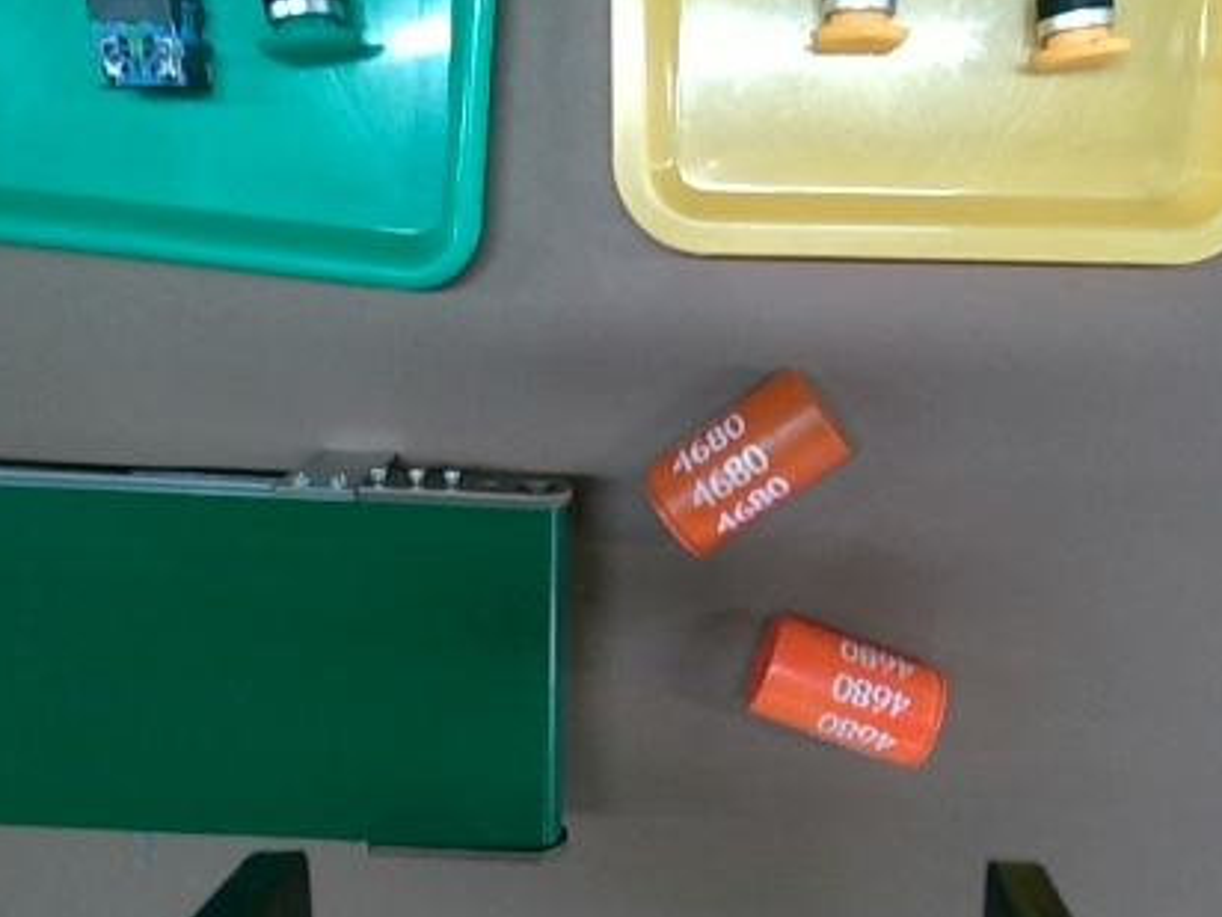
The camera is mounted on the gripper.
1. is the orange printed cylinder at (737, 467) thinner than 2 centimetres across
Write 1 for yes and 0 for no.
0
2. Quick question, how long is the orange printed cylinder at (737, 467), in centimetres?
I make the orange printed cylinder at (737, 467) about 8.2 centimetres.
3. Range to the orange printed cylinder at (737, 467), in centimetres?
48.2 centimetres, roughly.
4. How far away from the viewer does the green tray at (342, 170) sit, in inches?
Its depth is about 19.0 inches.
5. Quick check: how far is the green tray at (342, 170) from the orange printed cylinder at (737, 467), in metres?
About 0.208 metres.
